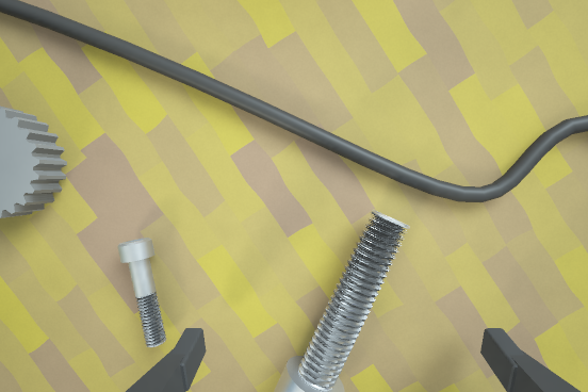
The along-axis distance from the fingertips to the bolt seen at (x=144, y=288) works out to 0.6 centimetres.
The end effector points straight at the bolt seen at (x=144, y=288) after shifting 7.8 centimetres to the left and 1.8 centimetres up.
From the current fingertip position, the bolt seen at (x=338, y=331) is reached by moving 0.2 centimetres to the left, 0.7 centimetres up and 0.4 centimetres back.
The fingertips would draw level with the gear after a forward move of 1.2 centimetres.
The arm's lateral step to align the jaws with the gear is 12.1 centimetres to the left.
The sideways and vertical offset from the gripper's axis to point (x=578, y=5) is 9.0 centimetres to the right and 12.3 centimetres up.
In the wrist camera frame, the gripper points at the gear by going up.
